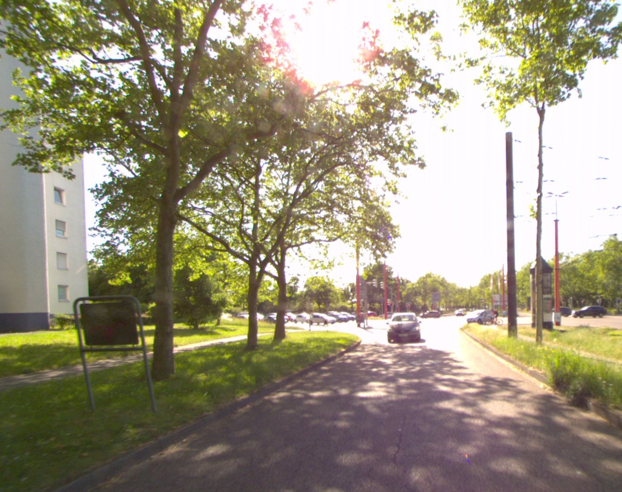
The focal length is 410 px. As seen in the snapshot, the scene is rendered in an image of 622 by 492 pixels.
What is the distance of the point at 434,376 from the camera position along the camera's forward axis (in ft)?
32.5

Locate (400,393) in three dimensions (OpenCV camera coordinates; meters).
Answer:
(1.86, 3.02, 8.12)

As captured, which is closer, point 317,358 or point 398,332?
point 317,358

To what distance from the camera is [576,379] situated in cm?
637

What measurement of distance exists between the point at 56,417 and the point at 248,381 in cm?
335

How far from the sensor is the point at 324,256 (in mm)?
30281

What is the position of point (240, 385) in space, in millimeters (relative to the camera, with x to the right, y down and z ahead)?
(-1393, 2916, 8992)

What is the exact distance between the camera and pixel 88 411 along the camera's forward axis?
7546 millimetres

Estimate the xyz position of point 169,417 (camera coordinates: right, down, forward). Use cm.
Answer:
(-203, 257, 660)

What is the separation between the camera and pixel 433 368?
37.4 ft

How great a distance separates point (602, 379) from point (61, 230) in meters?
44.8

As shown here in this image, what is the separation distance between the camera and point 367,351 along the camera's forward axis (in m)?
17.8

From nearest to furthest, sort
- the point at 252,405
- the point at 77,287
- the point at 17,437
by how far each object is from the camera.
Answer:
the point at 17,437 < the point at 252,405 < the point at 77,287

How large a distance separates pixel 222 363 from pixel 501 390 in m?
9.12

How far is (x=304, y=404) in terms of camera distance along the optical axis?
25.5 ft

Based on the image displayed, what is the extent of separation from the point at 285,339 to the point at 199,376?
49.6 feet

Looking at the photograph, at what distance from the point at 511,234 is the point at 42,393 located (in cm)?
1459

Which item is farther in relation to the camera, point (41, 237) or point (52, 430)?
point (41, 237)

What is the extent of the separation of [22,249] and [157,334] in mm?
26566

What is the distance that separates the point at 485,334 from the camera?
1868 cm

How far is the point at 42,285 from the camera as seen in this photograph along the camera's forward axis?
33594 millimetres

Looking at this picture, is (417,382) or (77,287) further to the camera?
(77,287)

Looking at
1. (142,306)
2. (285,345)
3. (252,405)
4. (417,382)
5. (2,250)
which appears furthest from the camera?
(142,306)
